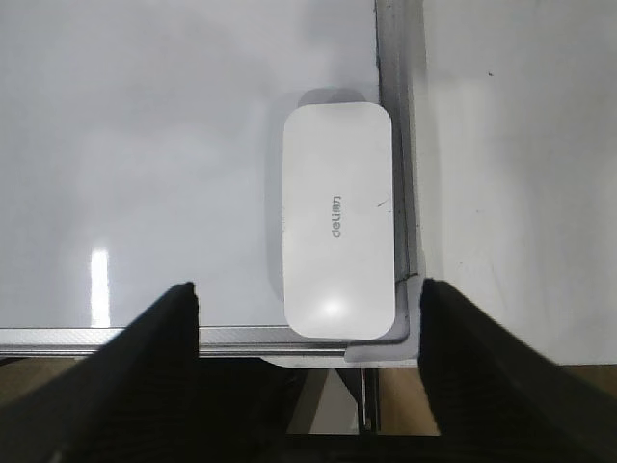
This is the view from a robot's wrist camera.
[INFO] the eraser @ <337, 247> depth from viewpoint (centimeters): 26.6
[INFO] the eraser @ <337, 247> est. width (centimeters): 6.3
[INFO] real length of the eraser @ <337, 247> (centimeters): 13.7
